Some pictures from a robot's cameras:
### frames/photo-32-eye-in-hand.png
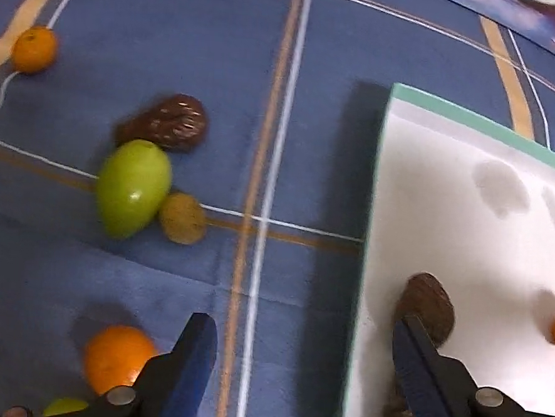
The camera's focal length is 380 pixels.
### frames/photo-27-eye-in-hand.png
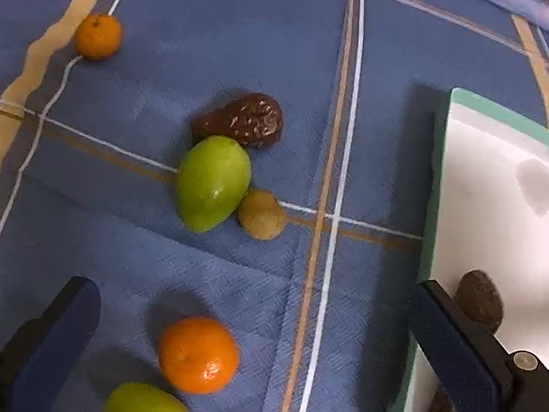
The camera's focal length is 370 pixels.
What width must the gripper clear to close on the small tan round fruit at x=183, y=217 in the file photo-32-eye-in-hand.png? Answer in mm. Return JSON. {"estimate_mm": 23}
